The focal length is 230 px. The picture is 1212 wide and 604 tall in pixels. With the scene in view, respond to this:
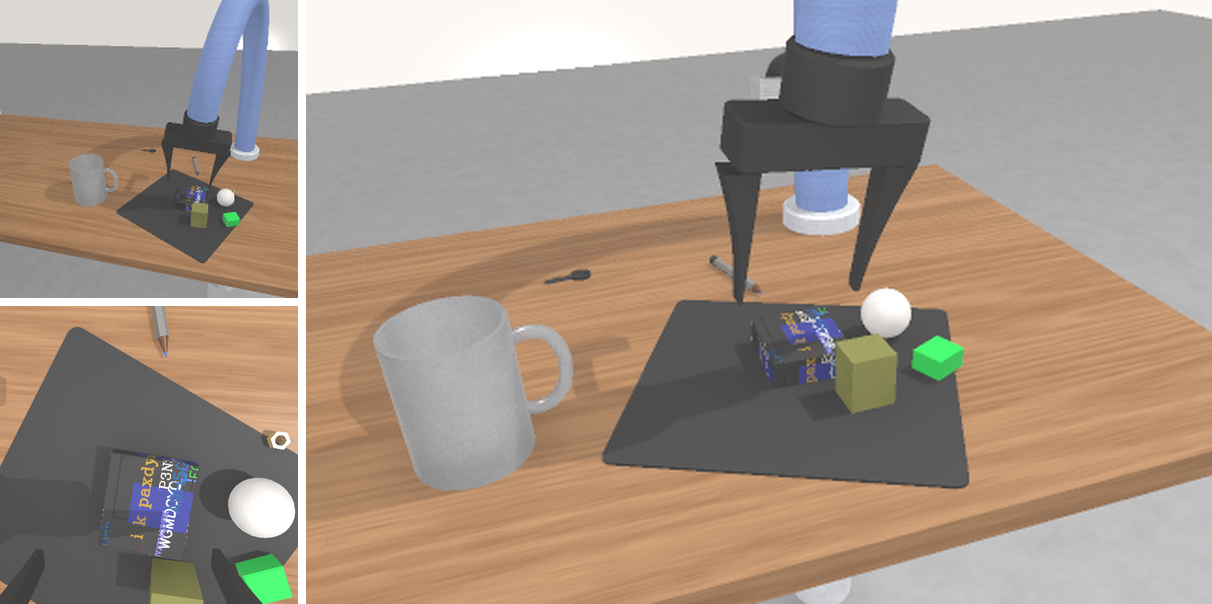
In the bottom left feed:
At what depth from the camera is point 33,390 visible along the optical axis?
0.195m

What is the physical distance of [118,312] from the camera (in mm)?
186

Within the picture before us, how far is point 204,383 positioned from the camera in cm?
19.1

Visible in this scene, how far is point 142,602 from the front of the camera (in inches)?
8.31

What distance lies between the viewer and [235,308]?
184mm

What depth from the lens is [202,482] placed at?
7.77 inches

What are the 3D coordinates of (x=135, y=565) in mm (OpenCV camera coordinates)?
(-12, 99, 207)

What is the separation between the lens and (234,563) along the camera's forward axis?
204 mm

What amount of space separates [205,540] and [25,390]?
20.3 cm

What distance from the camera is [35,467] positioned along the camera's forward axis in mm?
200

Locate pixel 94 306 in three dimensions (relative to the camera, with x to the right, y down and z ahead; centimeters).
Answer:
(-4.5, -12.2, 18.6)

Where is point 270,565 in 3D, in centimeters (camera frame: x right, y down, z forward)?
(9.4, 8.6, 18.8)

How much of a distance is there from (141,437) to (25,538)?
14.3 cm

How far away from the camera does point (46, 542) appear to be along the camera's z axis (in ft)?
0.681

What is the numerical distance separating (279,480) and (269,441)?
0.034m
